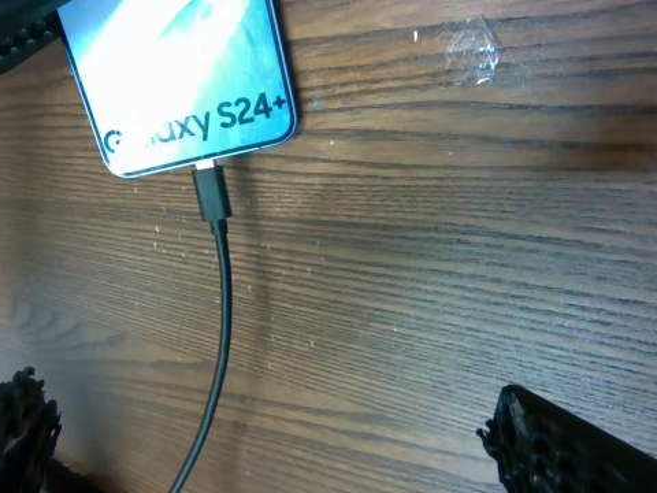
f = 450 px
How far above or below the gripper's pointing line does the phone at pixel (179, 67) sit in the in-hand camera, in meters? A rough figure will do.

up 0.06 m

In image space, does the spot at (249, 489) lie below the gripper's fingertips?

yes

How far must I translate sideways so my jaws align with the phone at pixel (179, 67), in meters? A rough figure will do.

left 0.04 m

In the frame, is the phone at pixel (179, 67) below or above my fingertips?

above

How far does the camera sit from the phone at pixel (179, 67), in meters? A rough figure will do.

0.16 m

